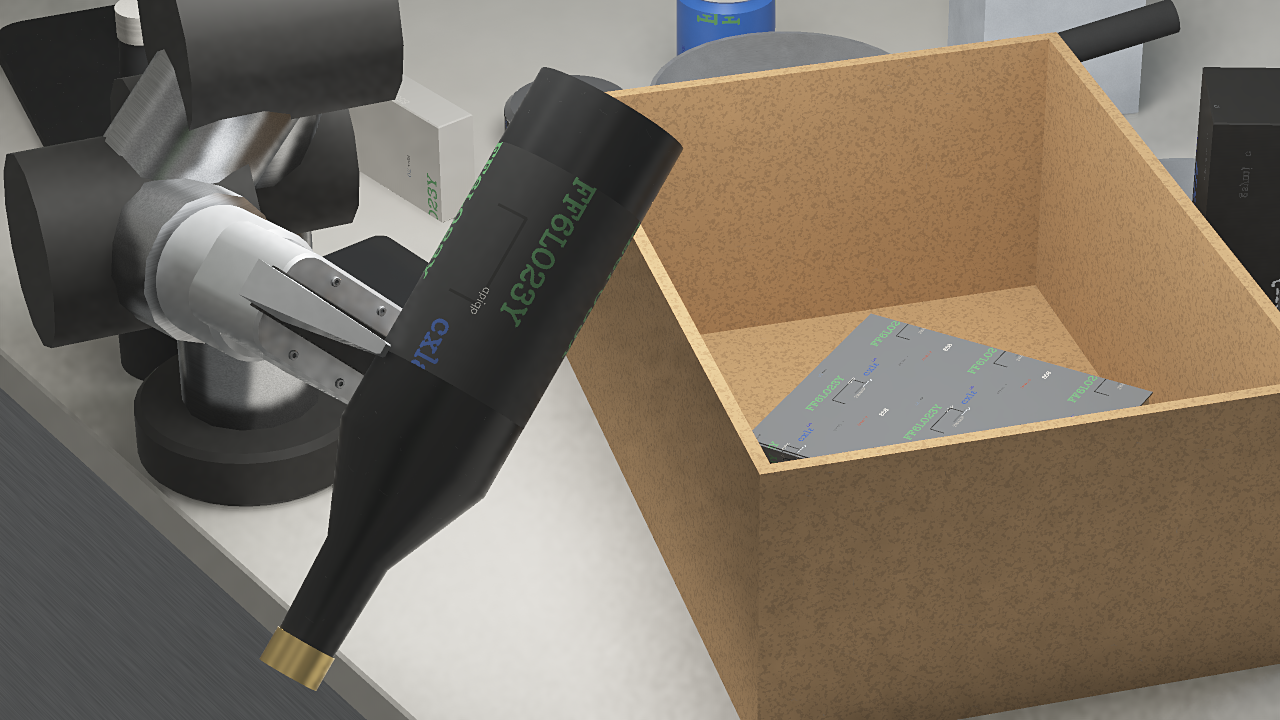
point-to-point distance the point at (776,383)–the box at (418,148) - 0.31 m
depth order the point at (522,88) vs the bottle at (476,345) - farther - the point at (522,88)
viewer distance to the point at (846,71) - 2.18 m
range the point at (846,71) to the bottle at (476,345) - 0.53 m
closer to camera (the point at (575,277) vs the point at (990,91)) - the point at (575,277)
